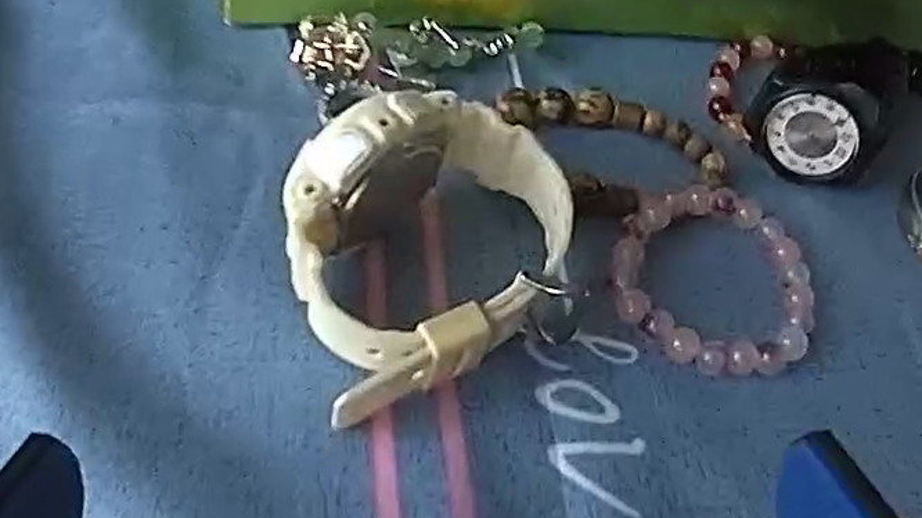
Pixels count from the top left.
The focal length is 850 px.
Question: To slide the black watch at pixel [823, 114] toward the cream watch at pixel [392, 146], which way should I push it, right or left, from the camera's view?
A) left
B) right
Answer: A) left

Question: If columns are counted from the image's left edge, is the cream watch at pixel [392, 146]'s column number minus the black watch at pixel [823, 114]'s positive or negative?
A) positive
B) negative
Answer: B) negative

